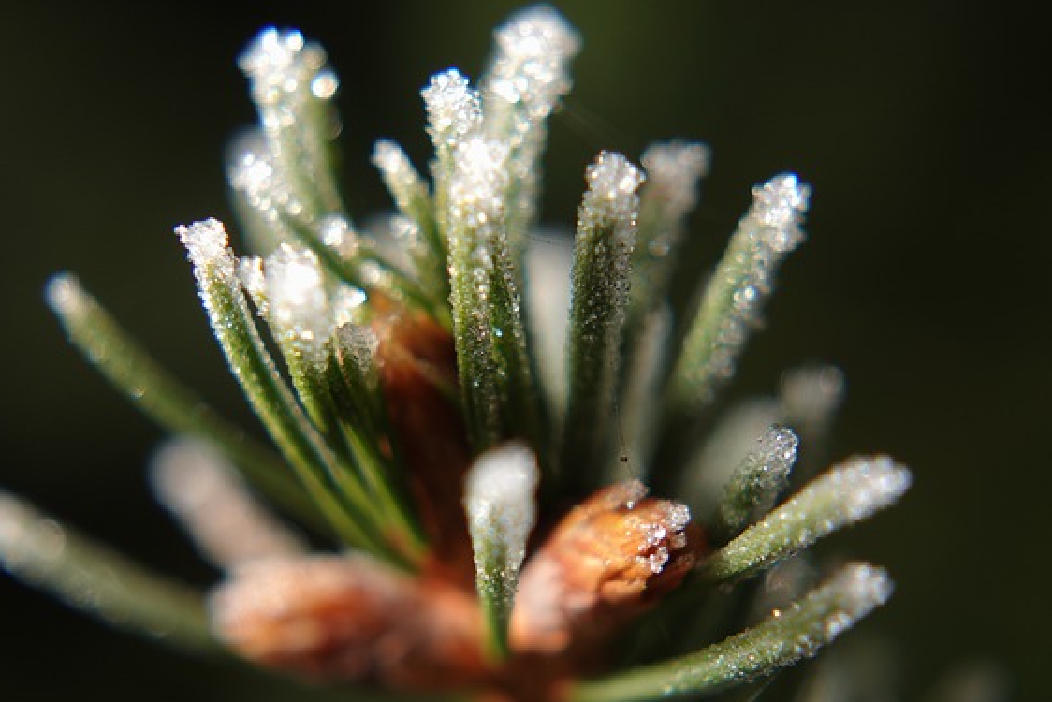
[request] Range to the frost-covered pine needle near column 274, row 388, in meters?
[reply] 0.061 m.
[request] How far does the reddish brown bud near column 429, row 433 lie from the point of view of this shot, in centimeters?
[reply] 6.4 cm.
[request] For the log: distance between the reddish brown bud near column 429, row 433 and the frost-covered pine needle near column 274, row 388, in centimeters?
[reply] 0.6 cm.
